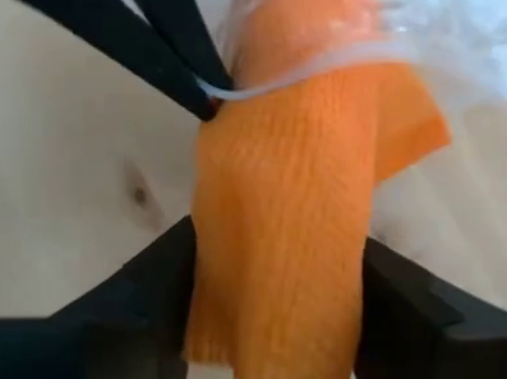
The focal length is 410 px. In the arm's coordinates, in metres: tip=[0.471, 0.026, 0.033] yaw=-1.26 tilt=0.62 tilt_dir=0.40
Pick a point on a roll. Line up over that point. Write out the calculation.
Roll: at (285, 188)
Spot straight below the gripper: (268, 233)
Error right in the image ≈ 0.002 m
Error up in the image ≈ 0.004 m
Image right, in the arm's axes = (cos(yaw), sin(yaw)) = (cos(-1.26), sin(-1.26)) = (0.306, -0.952)
Image up, in the arm's axes = (-sin(yaw), cos(yaw)) = (0.952, 0.306)
Move = error right × image right + error up × image up = 0.002 × (0.306, -0.952) + 0.004 × (0.952, 0.306) = (0.004, -0.001) m
Target = tip + move = (0.471, 0.026) + (0.004, -0.001) = (0.475, 0.025) m
Distance to move = √(0.004² + (-0.001)²) = 0.004 m
Already lined up (within 0.02 m)? 0.004 < 0.02, so yes
